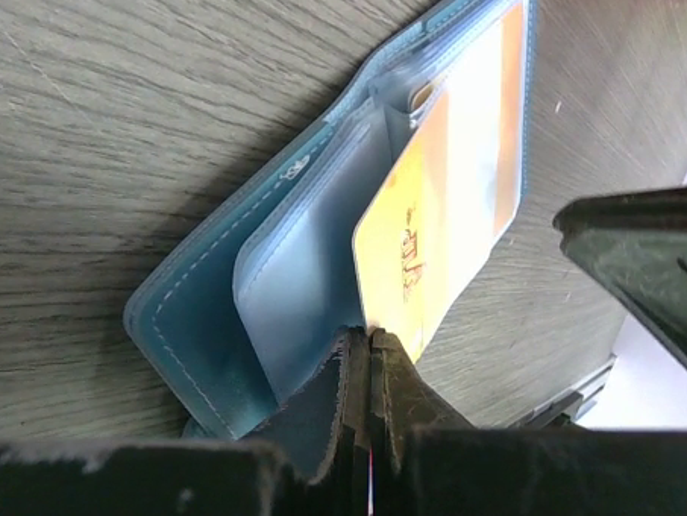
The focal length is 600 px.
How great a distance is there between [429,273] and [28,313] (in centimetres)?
10.5

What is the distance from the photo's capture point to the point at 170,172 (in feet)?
0.36

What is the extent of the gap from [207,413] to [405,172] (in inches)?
2.71

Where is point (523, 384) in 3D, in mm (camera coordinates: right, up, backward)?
(123, -86, -396)

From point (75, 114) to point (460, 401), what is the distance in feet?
0.81

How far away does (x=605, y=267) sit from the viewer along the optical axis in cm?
18.1

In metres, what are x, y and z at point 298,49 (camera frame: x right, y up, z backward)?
(-0.009, 0.042, -0.122)

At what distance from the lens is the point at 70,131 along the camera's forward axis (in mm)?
92

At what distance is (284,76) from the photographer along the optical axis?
4.82 inches

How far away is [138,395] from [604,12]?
247 millimetres

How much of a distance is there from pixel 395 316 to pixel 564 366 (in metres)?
0.38

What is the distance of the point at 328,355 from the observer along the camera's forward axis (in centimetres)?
11.9

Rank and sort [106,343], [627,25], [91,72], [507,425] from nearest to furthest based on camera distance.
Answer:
[91,72]
[106,343]
[627,25]
[507,425]

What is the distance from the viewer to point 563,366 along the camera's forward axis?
1.603ft

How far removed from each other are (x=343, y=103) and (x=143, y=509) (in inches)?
4.41

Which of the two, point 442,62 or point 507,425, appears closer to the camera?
point 442,62

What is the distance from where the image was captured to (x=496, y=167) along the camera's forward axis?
19.3 centimetres

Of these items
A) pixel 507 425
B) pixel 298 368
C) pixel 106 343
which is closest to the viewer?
pixel 106 343

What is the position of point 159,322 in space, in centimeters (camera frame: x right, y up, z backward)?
(-3.2, -1.1, -10.7)

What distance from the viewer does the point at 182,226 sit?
0.12 meters

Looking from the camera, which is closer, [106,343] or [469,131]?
[106,343]

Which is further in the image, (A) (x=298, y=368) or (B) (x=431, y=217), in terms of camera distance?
(B) (x=431, y=217)

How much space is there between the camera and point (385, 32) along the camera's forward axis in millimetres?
142
